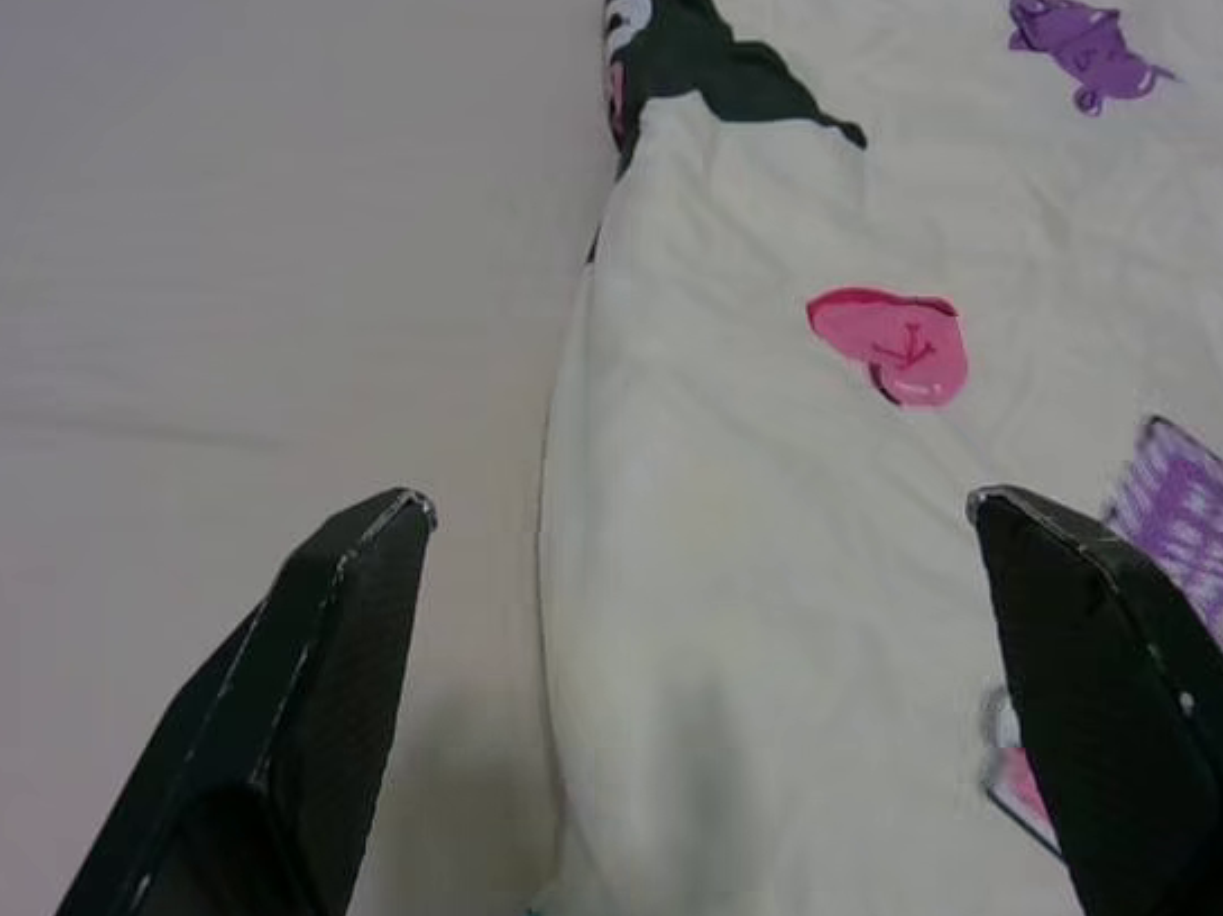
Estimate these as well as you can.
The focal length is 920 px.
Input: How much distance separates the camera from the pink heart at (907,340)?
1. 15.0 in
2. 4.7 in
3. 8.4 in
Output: 1
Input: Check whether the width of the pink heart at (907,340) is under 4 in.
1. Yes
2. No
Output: 1
